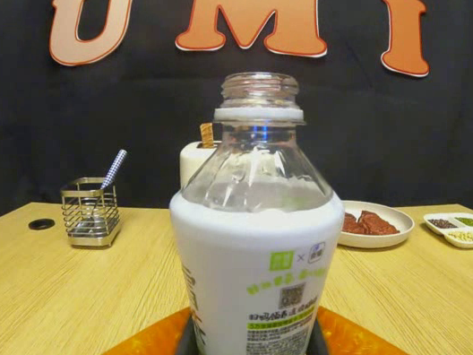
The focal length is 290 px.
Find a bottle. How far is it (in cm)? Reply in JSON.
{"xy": [256, 208], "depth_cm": 8.1}
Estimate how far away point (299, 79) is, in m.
0.593
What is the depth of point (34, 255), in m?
0.320
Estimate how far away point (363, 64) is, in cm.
59.8
